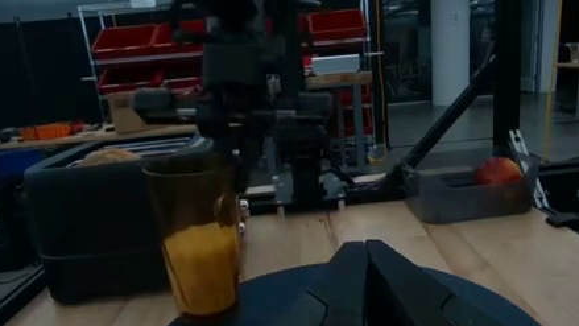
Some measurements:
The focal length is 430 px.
depth to the surface at (91, 64) (centimetres)	447
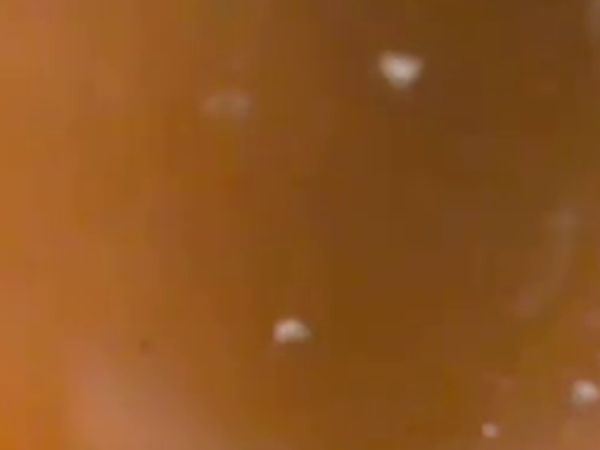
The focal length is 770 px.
depth to the surface at (160, 53) (centimetres)	4
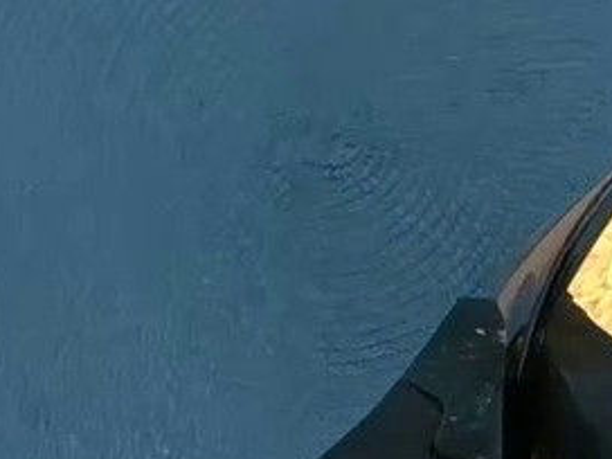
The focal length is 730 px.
depth to the surface at (122, 212) (centimetres)	30
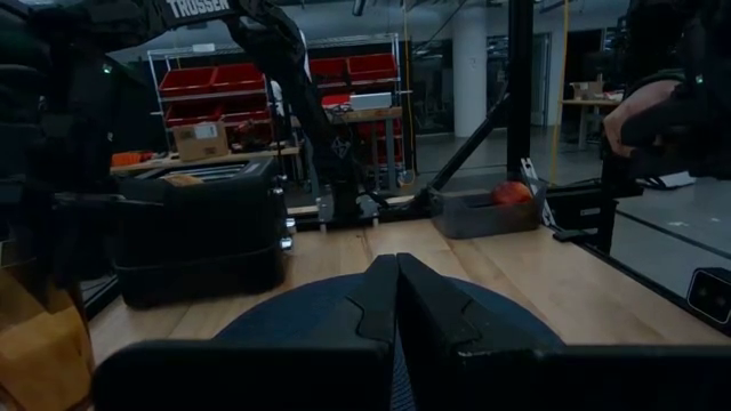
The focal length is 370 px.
depth to the surface at (200, 159) (centimetres)	273
